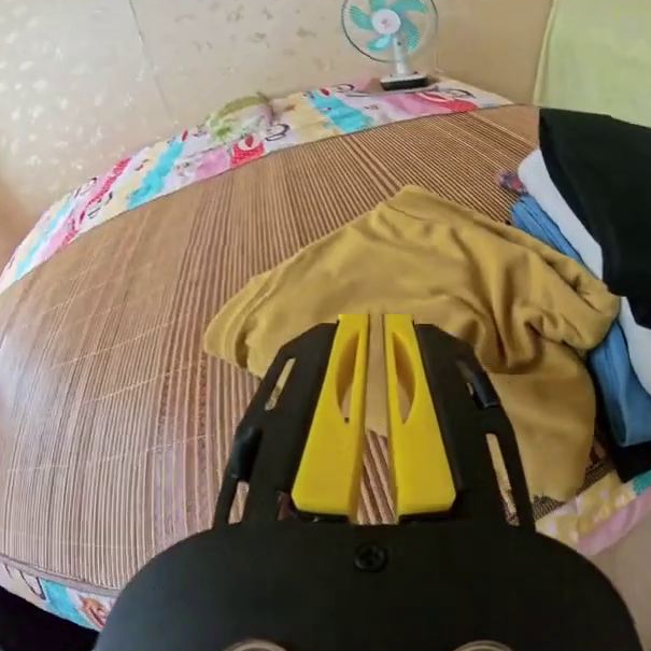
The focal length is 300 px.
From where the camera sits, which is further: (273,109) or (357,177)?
(273,109)

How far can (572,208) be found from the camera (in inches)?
9.67

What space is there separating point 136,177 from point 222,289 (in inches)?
44.16

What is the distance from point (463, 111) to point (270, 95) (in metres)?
1.13

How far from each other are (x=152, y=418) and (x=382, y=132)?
2.884ft

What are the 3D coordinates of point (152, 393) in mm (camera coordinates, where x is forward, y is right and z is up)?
(376, -239, -91)

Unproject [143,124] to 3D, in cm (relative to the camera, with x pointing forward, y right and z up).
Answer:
(135.0, -108.2, 112.5)

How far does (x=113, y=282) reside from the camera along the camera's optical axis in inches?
23.74

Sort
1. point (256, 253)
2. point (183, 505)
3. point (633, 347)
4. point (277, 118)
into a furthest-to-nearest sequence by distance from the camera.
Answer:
point (277, 118)
point (256, 253)
point (183, 505)
point (633, 347)

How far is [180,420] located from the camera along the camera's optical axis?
1.118 ft

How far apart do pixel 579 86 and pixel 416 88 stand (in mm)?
1204

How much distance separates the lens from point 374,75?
136.6 centimetres

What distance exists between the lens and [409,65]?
3.797 feet

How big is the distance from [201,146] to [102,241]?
65.0 cm

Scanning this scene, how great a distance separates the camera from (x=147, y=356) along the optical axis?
0.42m

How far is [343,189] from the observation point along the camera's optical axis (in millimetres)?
585

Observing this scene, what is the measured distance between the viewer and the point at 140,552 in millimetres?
243

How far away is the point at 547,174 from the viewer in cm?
31.1

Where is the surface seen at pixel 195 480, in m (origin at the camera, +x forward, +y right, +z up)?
(0.288, -0.144, -0.164)

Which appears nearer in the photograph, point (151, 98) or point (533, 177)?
point (533, 177)

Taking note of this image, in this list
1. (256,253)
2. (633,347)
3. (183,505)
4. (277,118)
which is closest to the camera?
(633,347)

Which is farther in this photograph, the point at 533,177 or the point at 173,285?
the point at 173,285

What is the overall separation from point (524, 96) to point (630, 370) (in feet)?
7.51
